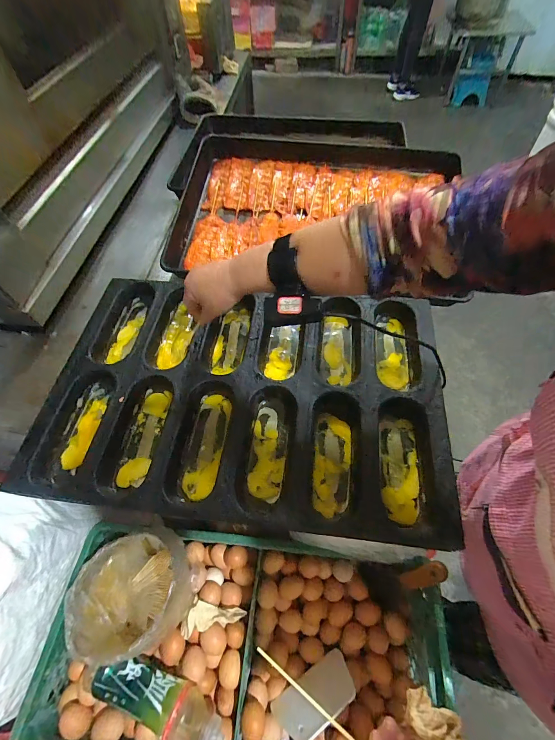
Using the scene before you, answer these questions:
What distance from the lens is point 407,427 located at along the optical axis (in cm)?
46.6

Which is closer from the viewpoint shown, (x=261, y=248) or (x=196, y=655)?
(x=261, y=248)

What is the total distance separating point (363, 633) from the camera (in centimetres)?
56.1

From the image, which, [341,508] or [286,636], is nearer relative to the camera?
[341,508]

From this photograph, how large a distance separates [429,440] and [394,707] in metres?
0.517

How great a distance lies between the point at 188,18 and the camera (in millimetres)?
1148

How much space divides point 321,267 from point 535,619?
43.7 centimetres

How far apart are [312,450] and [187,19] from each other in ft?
5.154

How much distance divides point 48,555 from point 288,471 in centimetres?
41.0

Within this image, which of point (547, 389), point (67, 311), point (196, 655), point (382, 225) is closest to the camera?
point (547, 389)

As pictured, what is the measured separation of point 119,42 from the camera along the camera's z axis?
0.987 metres

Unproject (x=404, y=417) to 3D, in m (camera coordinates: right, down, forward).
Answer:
(0.199, 0.076, 0.470)

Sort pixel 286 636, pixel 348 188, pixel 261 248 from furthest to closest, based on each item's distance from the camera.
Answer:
1. pixel 348 188
2. pixel 286 636
3. pixel 261 248

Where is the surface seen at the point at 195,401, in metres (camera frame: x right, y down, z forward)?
(-0.129, 0.051, 0.485)

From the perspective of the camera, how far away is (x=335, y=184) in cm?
73.6

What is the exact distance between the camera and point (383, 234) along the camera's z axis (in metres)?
0.302

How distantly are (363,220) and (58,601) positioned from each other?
0.745 m

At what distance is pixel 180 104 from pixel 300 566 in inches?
56.15

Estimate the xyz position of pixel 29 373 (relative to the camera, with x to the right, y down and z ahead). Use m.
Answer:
(-0.473, 0.008, 0.598)

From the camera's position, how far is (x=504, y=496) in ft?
1.116

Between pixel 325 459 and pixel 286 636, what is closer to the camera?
pixel 325 459

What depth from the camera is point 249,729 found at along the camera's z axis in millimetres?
484

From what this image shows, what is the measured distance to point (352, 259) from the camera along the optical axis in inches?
12.72
